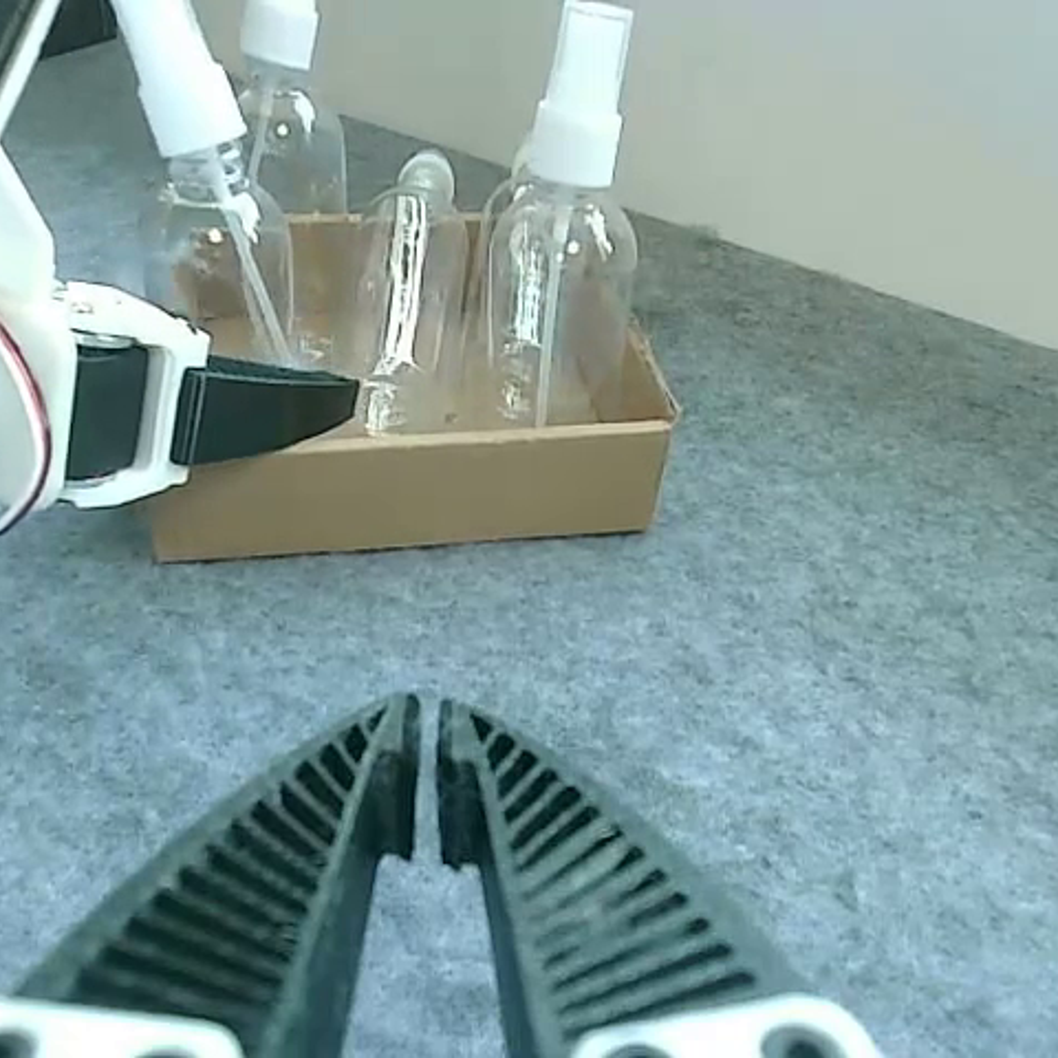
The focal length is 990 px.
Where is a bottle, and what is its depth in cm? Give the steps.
Pixel: (560, 281)
Edges: (508, 208), (629, 221)
Apparent span = √((629 - 508)² + (221 - 208)²) = 122 px
Actual span ≈ 3.4 cm
Distance = focal length · actual span / apparent span = 990 · 3.4 / 122 = 27.6 cm
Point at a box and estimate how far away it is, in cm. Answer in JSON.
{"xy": [333, 494], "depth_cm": 28.1}
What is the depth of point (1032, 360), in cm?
40.6
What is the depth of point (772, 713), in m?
0.26
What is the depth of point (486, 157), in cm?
54.7
